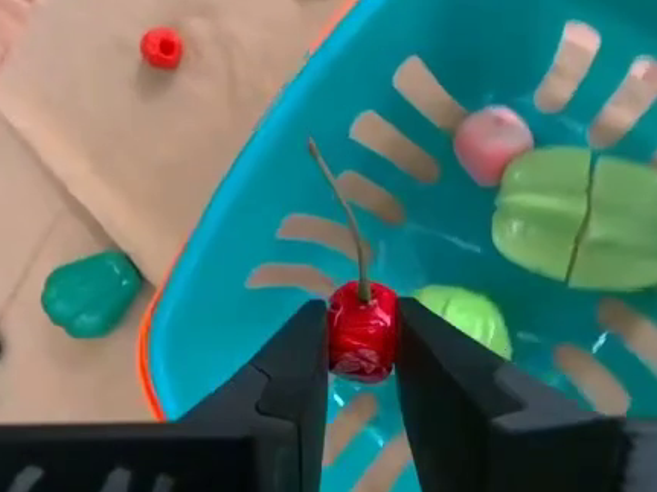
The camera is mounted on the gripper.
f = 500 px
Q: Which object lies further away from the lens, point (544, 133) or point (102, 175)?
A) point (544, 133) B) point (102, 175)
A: B) point (102, 175)
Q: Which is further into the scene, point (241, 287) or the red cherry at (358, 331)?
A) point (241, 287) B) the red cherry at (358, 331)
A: A) point (241, 287)
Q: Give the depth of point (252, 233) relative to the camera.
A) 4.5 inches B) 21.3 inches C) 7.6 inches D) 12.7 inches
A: C) 7.6 inches
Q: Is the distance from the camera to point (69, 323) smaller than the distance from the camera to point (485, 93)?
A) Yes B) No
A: B) No
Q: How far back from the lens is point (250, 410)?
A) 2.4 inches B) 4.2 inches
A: A) 2.4 inches
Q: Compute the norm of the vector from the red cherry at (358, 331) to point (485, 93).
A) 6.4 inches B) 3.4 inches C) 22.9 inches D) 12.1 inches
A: A) 6.4 inches
